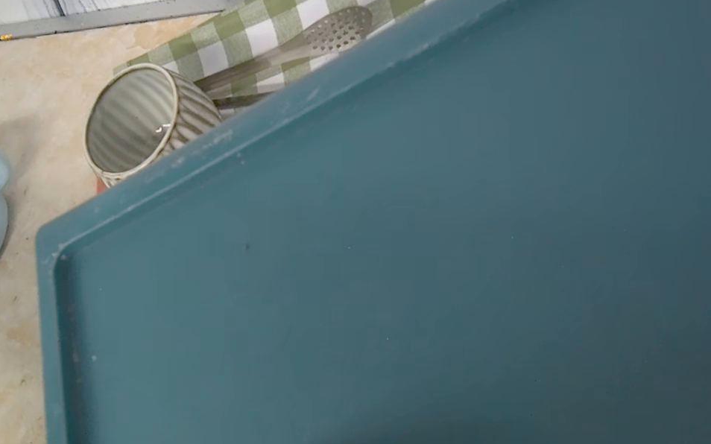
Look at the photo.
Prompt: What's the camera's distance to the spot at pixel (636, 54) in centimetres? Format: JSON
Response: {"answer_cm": 10.8}

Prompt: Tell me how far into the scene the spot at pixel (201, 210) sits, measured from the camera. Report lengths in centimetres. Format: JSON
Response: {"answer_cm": 12.2}

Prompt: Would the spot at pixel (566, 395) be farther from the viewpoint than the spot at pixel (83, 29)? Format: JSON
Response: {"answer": false}

